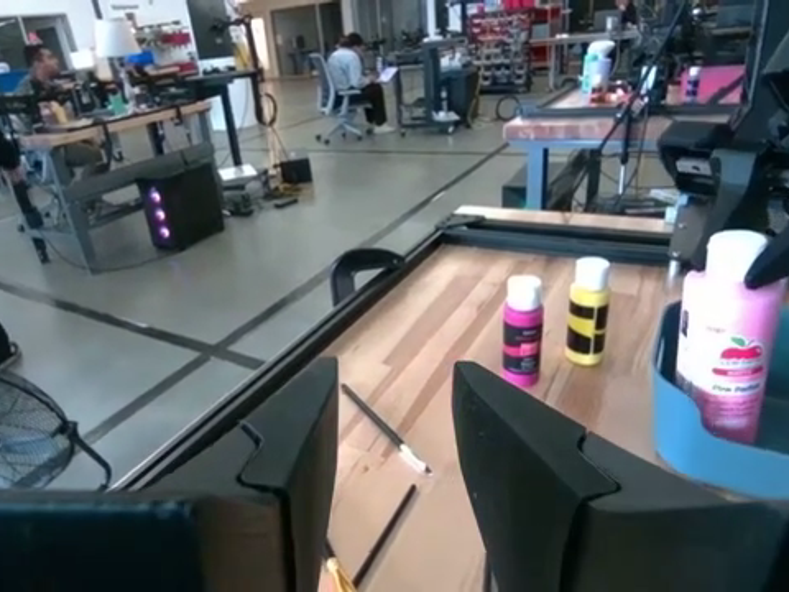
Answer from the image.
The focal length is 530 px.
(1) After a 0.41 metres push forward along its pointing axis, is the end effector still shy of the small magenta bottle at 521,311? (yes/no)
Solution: No
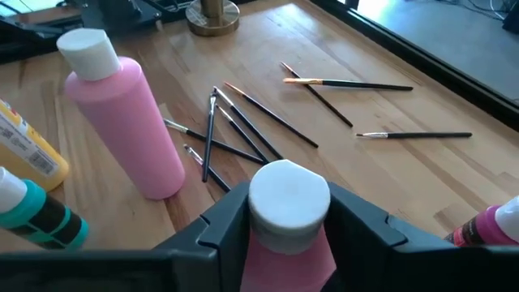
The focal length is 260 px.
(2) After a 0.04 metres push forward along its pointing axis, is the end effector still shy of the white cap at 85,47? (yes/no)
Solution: Yes
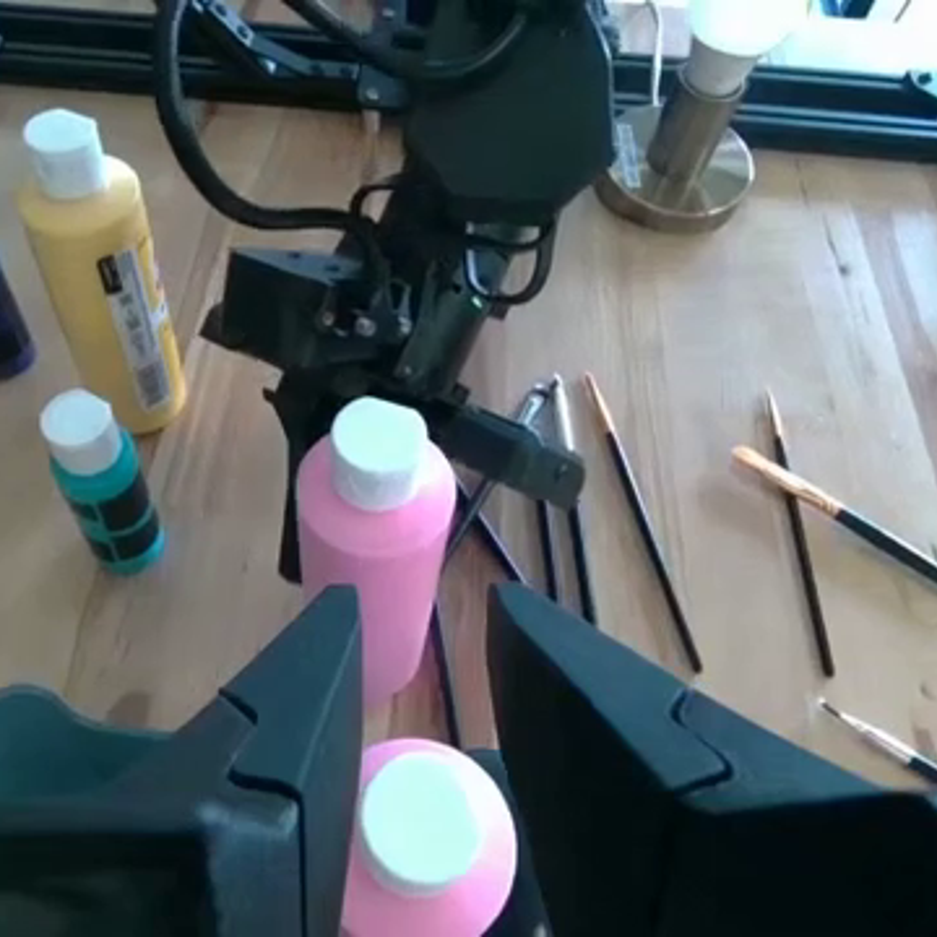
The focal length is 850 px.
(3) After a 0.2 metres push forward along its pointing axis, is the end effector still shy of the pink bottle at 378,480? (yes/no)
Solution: No
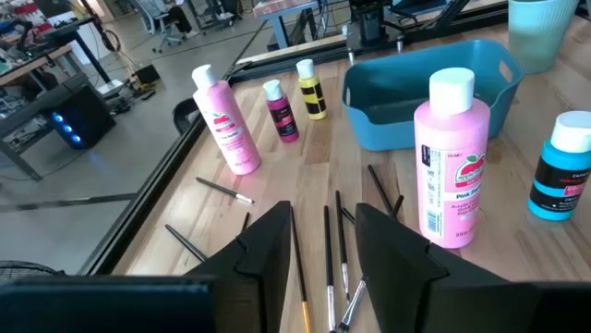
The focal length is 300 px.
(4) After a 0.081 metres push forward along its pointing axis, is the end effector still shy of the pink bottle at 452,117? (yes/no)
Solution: Yes
